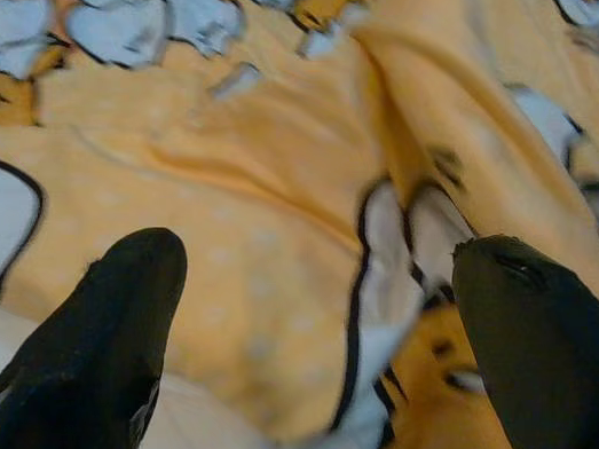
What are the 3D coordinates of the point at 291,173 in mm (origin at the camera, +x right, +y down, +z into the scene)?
(-5, -27, 254)

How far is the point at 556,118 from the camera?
0.348m

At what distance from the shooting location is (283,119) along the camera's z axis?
26.4cm

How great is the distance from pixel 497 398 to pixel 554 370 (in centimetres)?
1.9

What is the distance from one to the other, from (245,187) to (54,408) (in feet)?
0.651

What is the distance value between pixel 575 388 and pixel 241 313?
0.161 m

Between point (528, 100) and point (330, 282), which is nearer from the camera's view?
point (330, 282)

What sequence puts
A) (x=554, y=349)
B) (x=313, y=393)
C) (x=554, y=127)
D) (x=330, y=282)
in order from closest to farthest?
(x=554, y=349) < (x=313, y=393) < (x=330, y=282) < (x=554, y=127)

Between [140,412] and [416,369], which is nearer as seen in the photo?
[140,412]

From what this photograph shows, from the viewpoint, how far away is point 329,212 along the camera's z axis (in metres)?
0.250

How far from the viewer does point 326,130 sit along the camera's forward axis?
0.254 m

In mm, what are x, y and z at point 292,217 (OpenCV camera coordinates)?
(-4, -3, 245)

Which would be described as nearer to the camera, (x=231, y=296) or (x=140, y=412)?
(x=140, y=412)

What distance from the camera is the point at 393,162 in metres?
0.246

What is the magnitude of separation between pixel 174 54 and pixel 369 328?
1.014 ft

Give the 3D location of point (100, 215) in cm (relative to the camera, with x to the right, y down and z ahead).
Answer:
(-10.9, -0.4, 25.1)

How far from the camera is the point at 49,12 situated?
0.456m

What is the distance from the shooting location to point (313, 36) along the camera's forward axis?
429mm

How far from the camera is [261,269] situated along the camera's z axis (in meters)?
0.229

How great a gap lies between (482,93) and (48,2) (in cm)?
46.3

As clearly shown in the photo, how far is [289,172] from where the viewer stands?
25.4 cm

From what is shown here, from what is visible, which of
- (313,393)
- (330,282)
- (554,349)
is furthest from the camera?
(330,282)

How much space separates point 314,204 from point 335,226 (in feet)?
0.052
